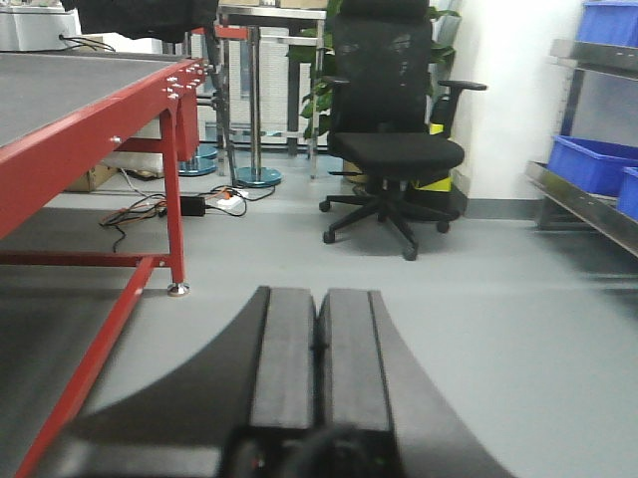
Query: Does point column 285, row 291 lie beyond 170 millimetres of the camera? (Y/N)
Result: N.
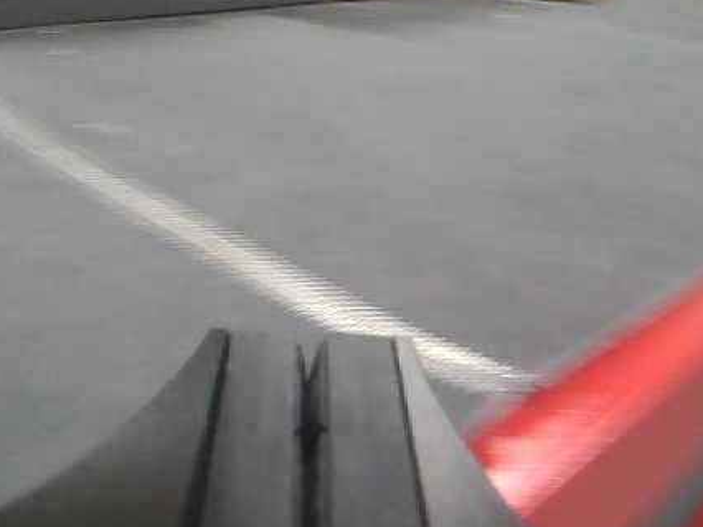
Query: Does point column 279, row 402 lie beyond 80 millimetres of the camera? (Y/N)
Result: Y.
